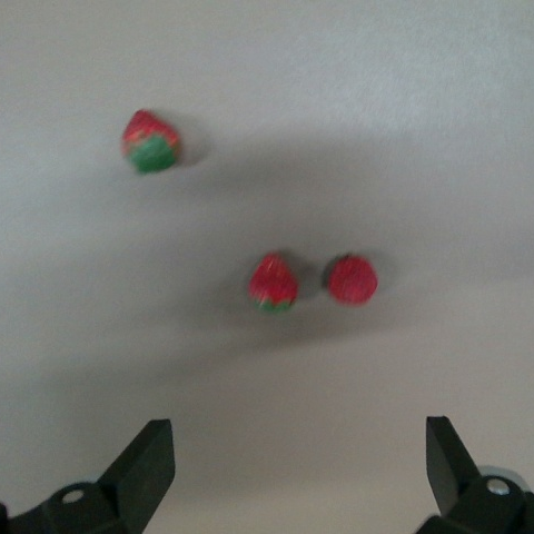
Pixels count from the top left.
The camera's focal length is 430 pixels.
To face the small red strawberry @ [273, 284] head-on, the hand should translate 0.9 inches to the left and 1.5 inches up.
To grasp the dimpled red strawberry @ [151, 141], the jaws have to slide left.
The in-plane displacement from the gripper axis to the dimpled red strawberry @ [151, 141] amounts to 3.6 inches to the left and 4.8 inches up.
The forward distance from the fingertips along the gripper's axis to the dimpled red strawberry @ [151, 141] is 3.9 inches.
